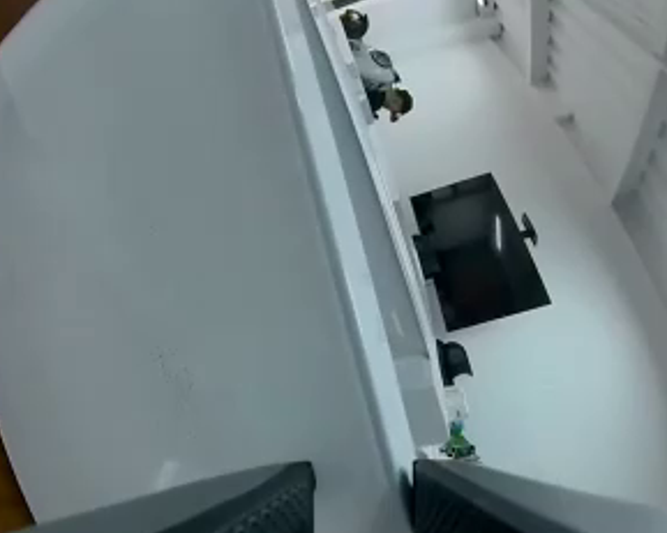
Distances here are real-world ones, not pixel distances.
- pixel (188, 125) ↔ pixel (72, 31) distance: 11.8 cm.
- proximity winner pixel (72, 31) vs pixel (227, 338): Pixel (227, 338).
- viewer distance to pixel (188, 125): 11.6 cm.
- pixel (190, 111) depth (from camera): 11.6 cm.
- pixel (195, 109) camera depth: 11.6 cm.
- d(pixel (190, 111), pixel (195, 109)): 0.2 cm.
